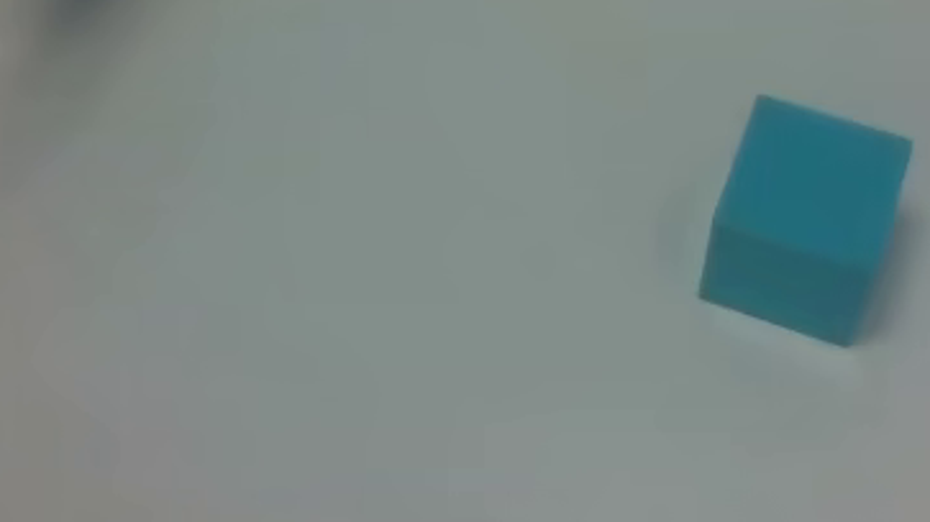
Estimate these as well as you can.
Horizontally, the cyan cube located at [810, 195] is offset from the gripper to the right.
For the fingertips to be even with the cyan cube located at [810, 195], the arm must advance 259 millimeters.
